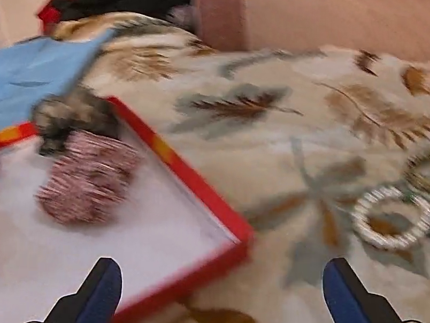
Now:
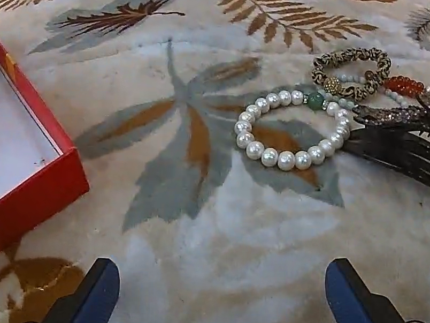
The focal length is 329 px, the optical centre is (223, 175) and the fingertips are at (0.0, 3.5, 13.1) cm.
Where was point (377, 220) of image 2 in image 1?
out of view
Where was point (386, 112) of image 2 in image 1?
out of view
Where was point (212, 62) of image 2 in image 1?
[332, 161]
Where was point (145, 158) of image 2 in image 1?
[290, 238]
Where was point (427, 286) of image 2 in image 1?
out of view
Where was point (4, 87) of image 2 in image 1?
[150, 162]
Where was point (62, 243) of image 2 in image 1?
[234, 298]
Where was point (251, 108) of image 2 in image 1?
[361, 201]
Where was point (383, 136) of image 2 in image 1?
out of view
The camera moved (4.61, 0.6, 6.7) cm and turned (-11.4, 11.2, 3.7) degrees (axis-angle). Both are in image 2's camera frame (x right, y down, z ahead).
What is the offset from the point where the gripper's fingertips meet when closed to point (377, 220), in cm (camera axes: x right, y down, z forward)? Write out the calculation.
Match in image 1: out of view, so can't triangulate
Depth ≈ 15.1 cm
Right of the camera ≈ 7.7 cm
Down from the camera ≈ 2.3 cm
Offset = (right, down, depth) − fingertips = (7.7, 2.3, 15.1) − (0.0, 3.5, 13.1) = (7.7, -1.2, 2.0) cm
Between the fingers? no
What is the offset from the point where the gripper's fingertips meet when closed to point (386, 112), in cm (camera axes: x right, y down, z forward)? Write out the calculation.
Match in image 1: out of view, so can't triangulate
Depth ≈ 16.0 cm
Right of the camera ≈ 8.8 cm
Down from the camera ≈ -3.4 cm
Offset = (right, down, depth) − fingertips = (8.8, -3.4, 16.0) − (0.0, 3.5, 13.1) = (8.8, -6.9, 2.9) cm
Between the fingers? no
